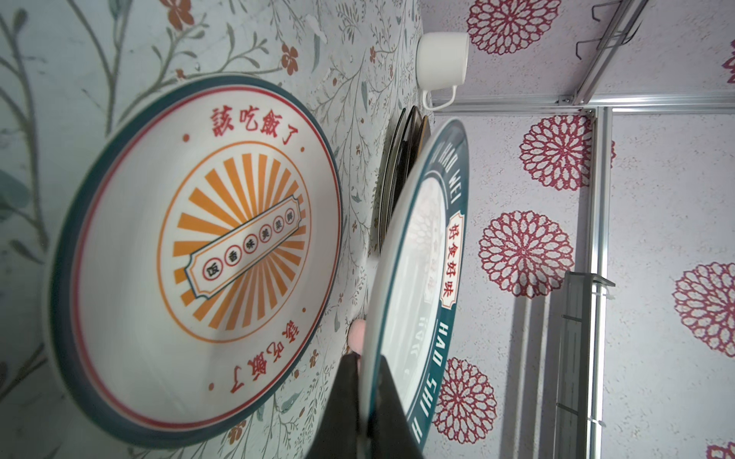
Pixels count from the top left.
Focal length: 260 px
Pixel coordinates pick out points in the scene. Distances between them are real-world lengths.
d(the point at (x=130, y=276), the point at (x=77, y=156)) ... 4.3 centimeters
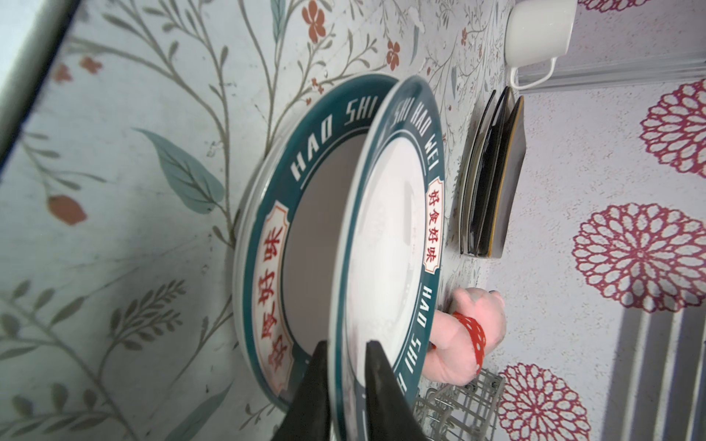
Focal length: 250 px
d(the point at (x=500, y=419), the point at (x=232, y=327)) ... 72.6 centimeters
